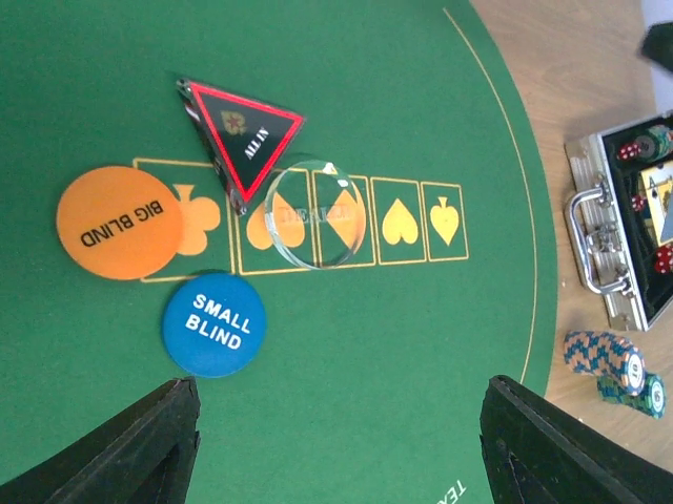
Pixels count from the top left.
After turning the image a quarter turn counterclockwise, would the orange disc seen at (118, 214) sit above or below the dark triangular marker seen at (246, 133)?
below
Which edge of the image, left or right, should be trimmed inward to remove the orange disc seen at (118, 214) while keeping the dark triangular marker seen at (246, 133)?
left
Which of the blue disc seen at (213, 326) or the orange disc seen at (118, 214) would a wiper moving downward from the image's top border reach sooner?
the orange disc
